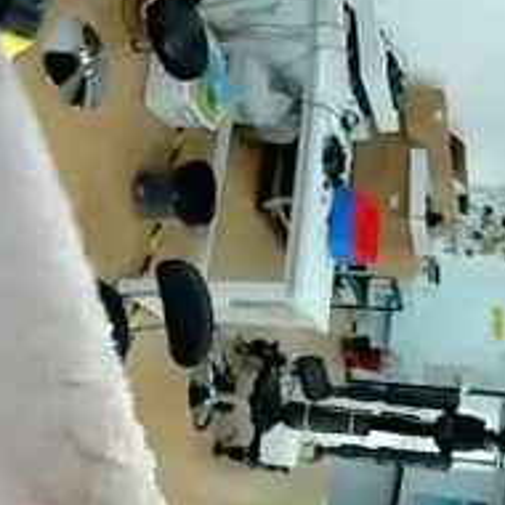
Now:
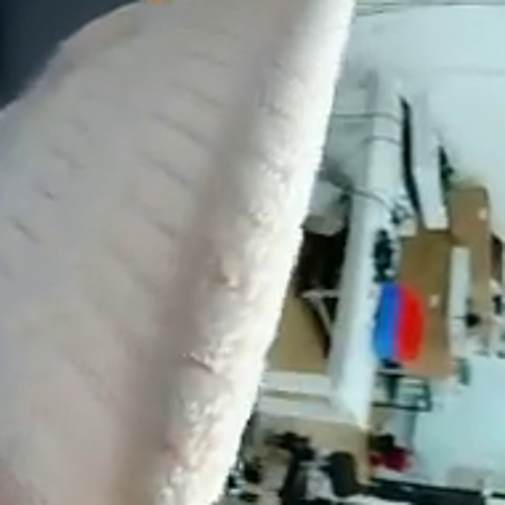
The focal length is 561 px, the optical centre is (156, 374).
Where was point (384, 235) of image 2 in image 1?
[334, 141]
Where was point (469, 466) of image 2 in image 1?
[444, 364]
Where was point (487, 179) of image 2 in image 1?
[441, 81]
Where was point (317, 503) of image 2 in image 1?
[291, 407]
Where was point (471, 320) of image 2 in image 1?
[434, 219]
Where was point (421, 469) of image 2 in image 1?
[397, 368]
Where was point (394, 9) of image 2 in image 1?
out of view
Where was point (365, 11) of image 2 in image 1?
out of view
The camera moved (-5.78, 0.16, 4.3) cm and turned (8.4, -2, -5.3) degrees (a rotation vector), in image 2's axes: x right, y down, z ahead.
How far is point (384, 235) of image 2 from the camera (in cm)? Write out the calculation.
In image 1: (334, 141)
Lens distortion: too large to triangulate
Estimated depth ≈ 190.7 cm
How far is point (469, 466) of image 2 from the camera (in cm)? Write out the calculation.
In image 1: (444, 364)
Lens distortion: too large to triangulate
Estimated depth ≈ 452.1 cm
